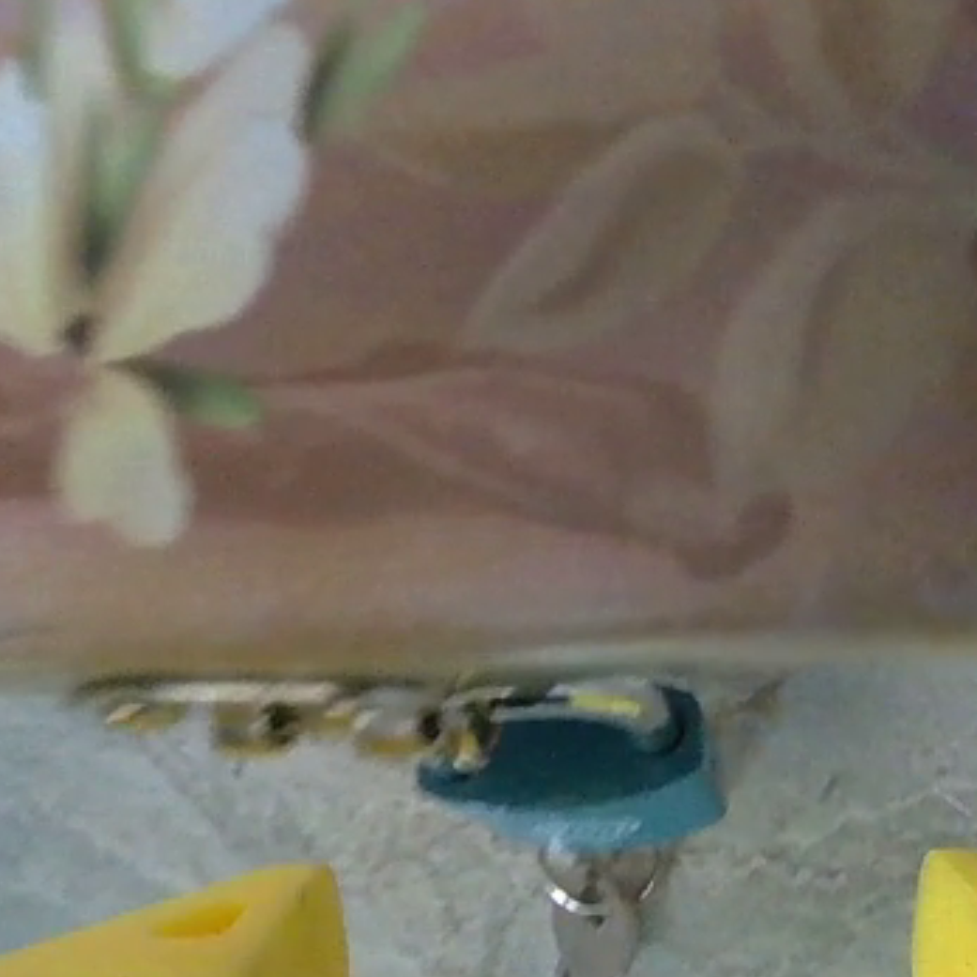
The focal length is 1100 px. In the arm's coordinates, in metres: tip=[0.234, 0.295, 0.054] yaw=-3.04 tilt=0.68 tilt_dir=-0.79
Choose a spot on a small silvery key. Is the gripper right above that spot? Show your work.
Small silvery key: pixel (587, 938)
Going straight down, the gripper lands at: (767, 827)
Error right in the image ~ -0.024 m
Error up in the image ~ -0.017 m
Image right, in the arm's axes = (cos(yaw), sin(yaw)) = (cos(-3.04), sin(-3.04)) = (-0.995, -0.101)
Image up, in the arm's axes = (-sin(yaw), cos(yaw)) = (0.101, -0.995)
Move = error right * image right + error up * image up = -0.024 * (-0.995, -0.101) + (-0.017) * (0.101, -0.995) = (0.022, 0.019) m
Target = tip + move = (0.234, 0.295) + (0.022, 0.019) = (0.256, 0.314) m
Distance to move = sqrt(0.022**2 + 0.019**2) = 0.029 m
Lined up (within 0.02 m)? 0.029 >= 0.02, so no
